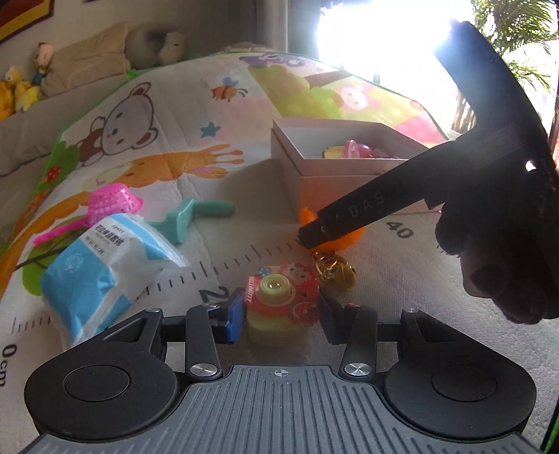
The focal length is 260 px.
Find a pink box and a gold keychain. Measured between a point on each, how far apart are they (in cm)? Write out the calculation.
Pink box: pixel (315, 182), depth ≈ 24.5 cm
Gold keychain: pixel (332, 268), depth ≈ 20.3 cm
Offset across the image ≈ 7.7 cm
Depth offset = 24.5 - 20.3 = 4.2 cm
Straight-line distance = sqrt(offset across the image^2 + depth offset^2) = sqrt(7.7^2 + 4.2^2) = 8.8 cm
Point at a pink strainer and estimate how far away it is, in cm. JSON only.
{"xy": [111, 199], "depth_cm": 24.6}
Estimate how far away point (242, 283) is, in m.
0.20
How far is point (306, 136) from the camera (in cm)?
41.2
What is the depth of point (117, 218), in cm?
19.6
